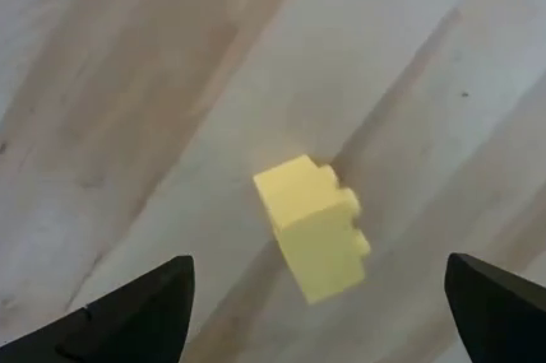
gripper tip distance to the yellow block seen at (x=313, y=228): 1.2 centimetres
